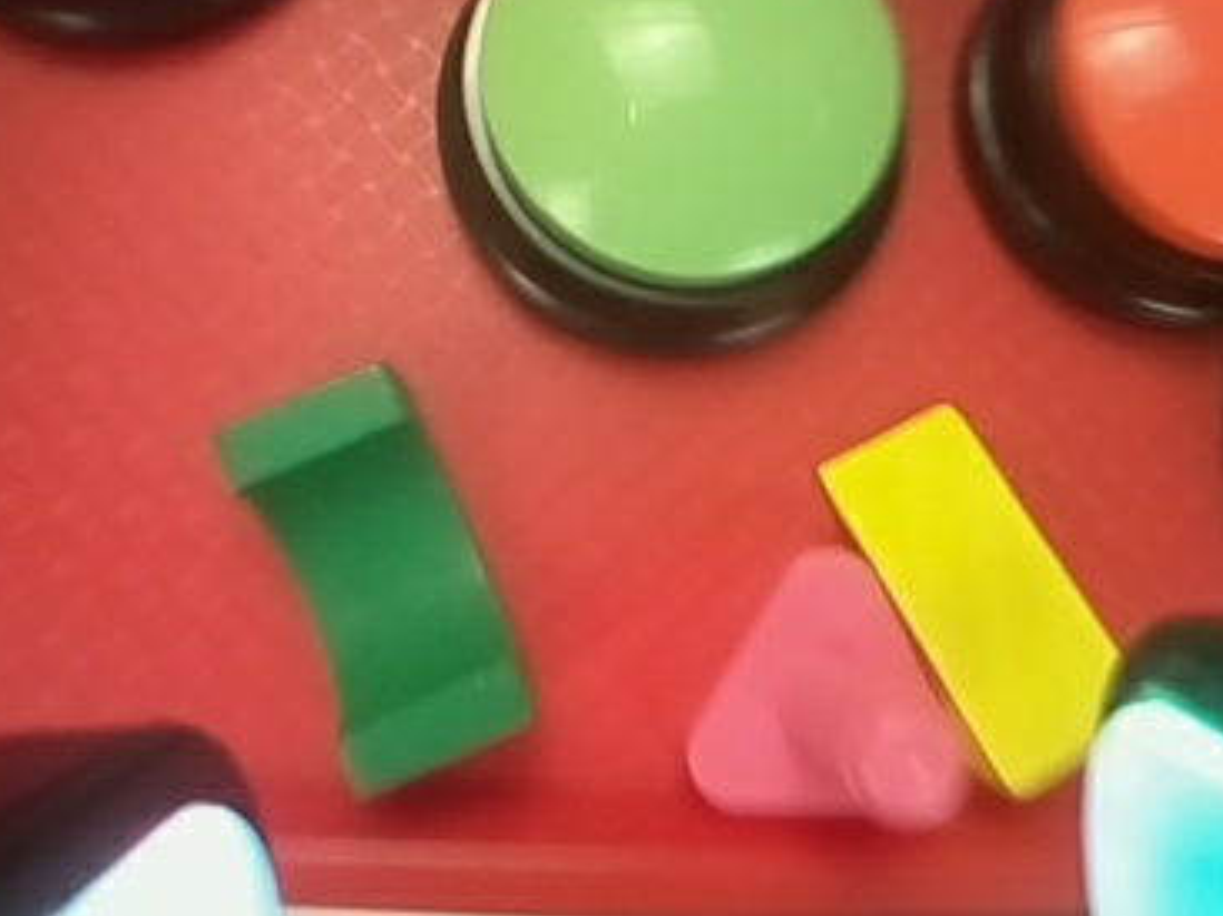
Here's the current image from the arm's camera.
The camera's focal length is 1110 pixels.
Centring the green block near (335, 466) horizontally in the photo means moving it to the right.
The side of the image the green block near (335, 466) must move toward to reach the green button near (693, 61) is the right.
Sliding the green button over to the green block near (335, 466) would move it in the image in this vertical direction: down.
